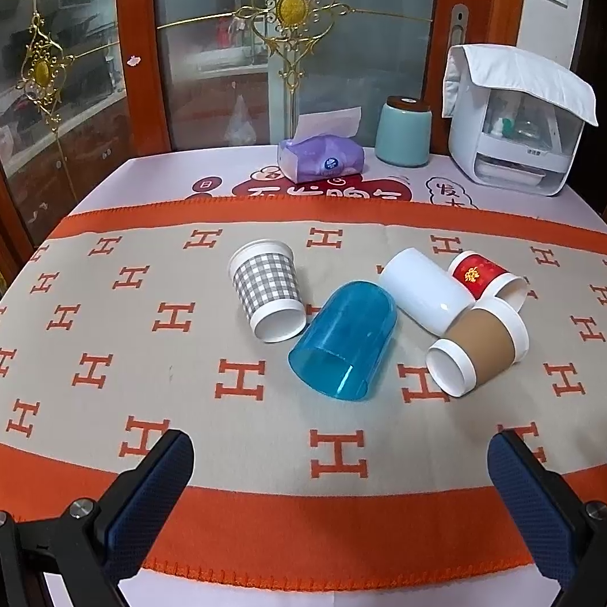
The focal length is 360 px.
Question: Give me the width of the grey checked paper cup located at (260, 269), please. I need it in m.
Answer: 0.058 m.

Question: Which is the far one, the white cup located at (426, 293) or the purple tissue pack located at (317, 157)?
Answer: The purple tissue pack.

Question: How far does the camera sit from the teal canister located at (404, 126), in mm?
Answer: 586 mm.

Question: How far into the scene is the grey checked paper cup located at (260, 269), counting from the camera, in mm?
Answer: 329 mm.

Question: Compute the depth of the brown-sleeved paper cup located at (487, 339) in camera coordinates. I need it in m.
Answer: 0.293 m.

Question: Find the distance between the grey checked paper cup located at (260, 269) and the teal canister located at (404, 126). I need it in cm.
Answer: 46.7 cm.

